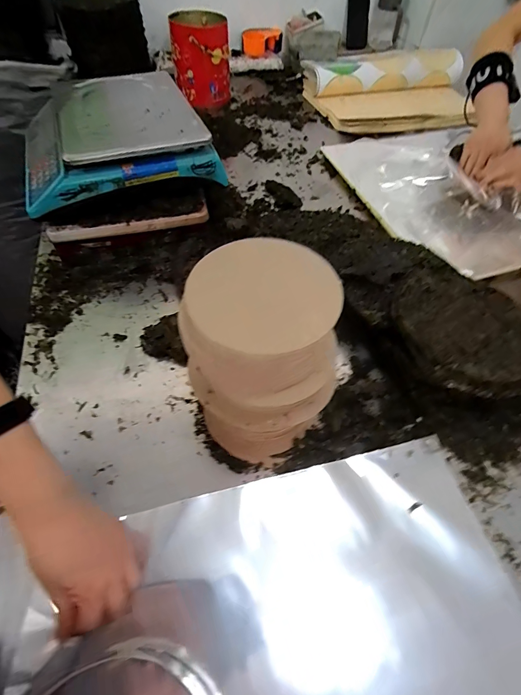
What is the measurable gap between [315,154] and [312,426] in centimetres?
75.1

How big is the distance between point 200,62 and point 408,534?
1.223m

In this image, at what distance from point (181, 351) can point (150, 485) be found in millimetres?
188

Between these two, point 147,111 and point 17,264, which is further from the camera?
point 17,264

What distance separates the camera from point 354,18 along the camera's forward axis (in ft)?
4.280

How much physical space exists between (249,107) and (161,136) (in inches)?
25.15

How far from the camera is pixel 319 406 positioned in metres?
0.367

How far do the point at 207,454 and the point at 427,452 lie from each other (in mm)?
277

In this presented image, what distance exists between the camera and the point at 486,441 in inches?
17.81

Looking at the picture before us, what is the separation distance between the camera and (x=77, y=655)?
1.091 feet

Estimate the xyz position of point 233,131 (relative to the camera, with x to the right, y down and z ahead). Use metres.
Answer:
(-0.073, -0.595, 0.955)

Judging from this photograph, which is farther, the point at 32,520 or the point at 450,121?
the point at 450,121

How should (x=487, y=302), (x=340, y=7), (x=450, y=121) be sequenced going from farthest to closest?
(x=340, y=7) → (x=450, y=121) → (x=487, y=302)

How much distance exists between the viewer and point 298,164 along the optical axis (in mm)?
876

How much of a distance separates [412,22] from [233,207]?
1.189m

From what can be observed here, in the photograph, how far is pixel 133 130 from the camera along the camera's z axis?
58.8cm

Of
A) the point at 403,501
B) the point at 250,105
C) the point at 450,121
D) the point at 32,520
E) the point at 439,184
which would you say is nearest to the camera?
the point at 32,520

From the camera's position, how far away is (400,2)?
1.183 meters

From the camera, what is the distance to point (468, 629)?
346 mm

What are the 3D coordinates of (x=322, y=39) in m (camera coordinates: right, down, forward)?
(0.194, -0.967, 1.084)

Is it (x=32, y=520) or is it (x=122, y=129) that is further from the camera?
(x=122, y=129)

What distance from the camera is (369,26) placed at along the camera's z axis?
1.325 meters

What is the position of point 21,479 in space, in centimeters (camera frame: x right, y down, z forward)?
(-20.7, 11.4, 30.4)
